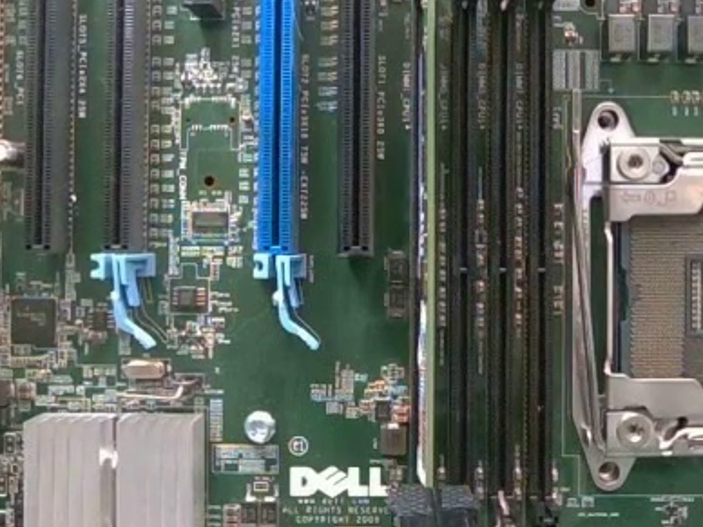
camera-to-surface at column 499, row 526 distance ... 18.2 cm
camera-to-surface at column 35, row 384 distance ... 19.9 cm
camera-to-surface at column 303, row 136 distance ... 19.4 cm
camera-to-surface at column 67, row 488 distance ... 19.0 cm
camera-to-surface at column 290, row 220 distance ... 18.8 cm
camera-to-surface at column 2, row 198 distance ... 19.9 cm
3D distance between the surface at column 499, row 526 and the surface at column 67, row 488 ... 11.2 cm
